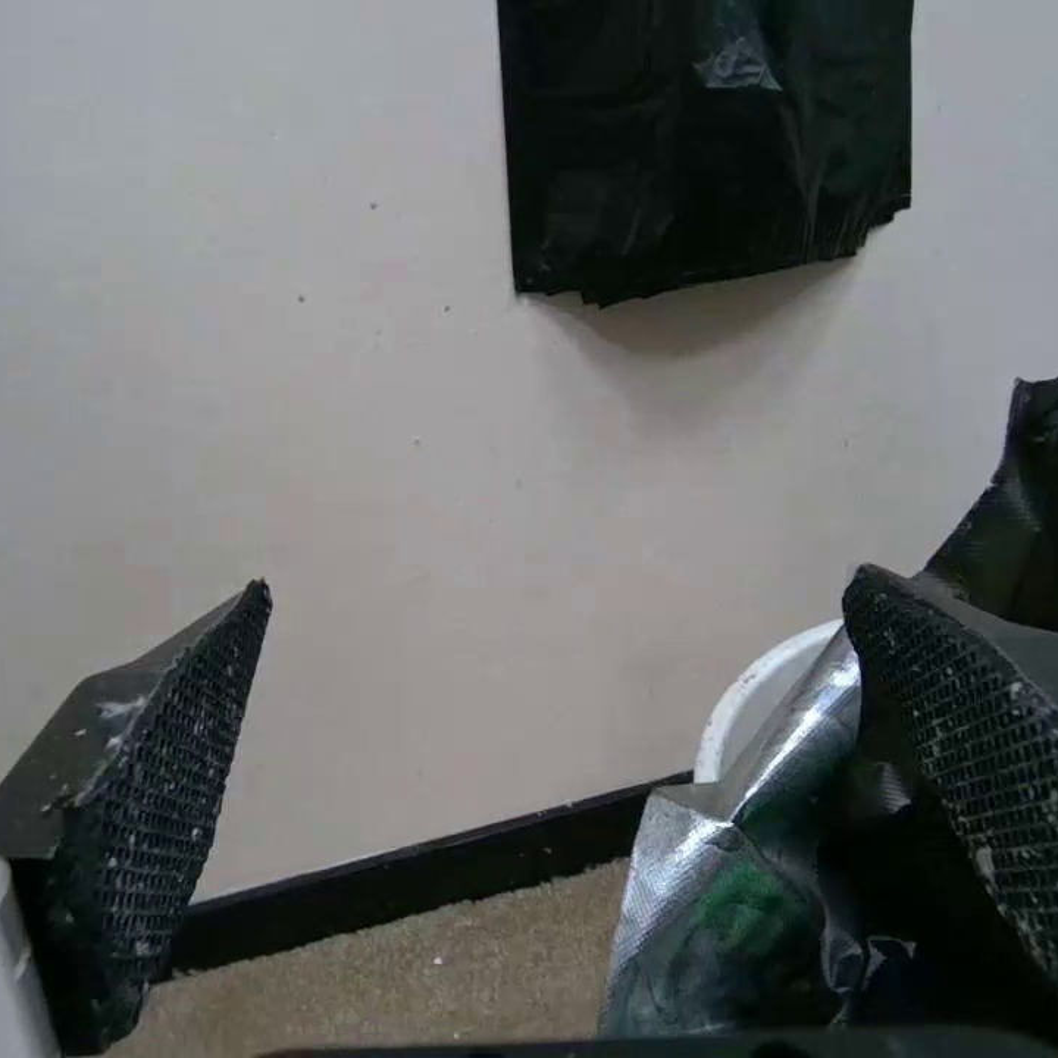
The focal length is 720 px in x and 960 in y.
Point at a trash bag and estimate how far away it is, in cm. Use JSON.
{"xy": [700, 141], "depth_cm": 49.4}
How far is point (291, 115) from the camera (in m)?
0.497
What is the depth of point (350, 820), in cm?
63.4
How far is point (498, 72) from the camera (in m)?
0.507
